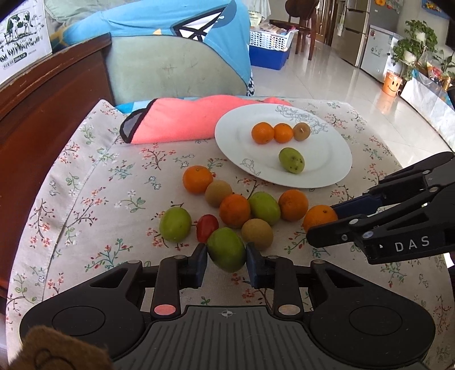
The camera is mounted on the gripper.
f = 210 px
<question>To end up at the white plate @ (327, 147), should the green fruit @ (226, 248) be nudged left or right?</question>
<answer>Right</answer>
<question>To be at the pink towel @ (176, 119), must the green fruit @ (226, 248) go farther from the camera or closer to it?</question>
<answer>Farther</answer>
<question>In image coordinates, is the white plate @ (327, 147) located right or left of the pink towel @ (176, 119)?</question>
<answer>Right</answer>
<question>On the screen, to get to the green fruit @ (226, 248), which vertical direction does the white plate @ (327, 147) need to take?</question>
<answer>Down</answer>
